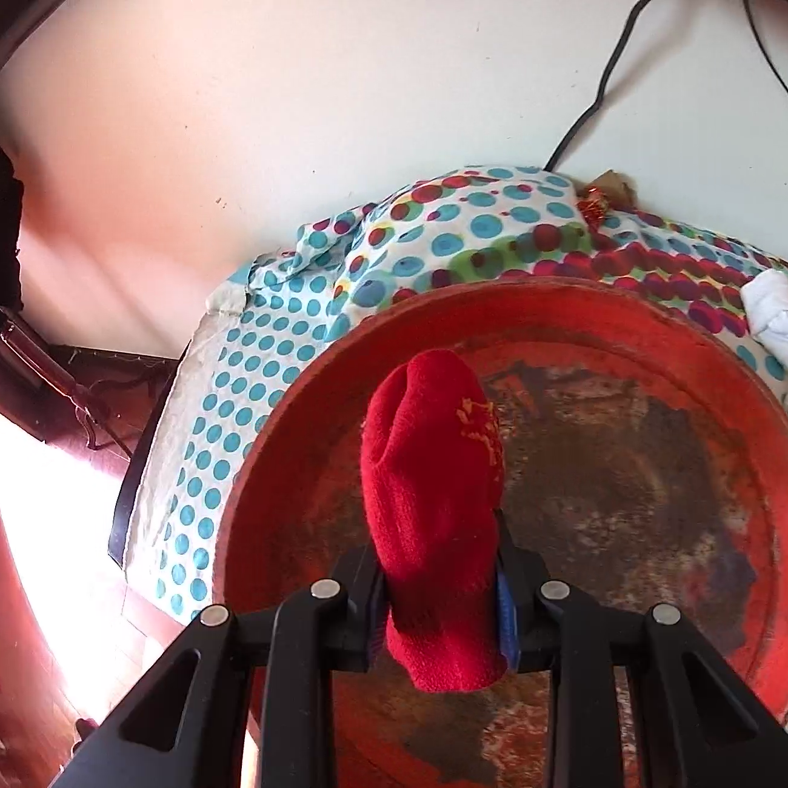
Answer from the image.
The round red rusty tray at (658, 474), as compared with the dotted cloth at (476, 222), is found further to the right in the image.
The dotted cloth at (476, 222) is the target; the vertical direction the red knitted cloth at (430, 441) needs to travel in the image is up.
compared to the red knitted cloth at (430, 441), the round red rusty tray at (658, 474) is more to the right in this shot.
The vertical direction in the picture that takes the dotted cloth at (476, 222) to the round red rusty tray at (658, 474) is down.
the round red rusty tray at (658, 474) is the destination; in depth from the camera, the red knitted cloth at (430, 441) goes farther
With the dotted cloth at (476, 222) as reference, camera depth of the red knitted cloth at (430, 441): closer.
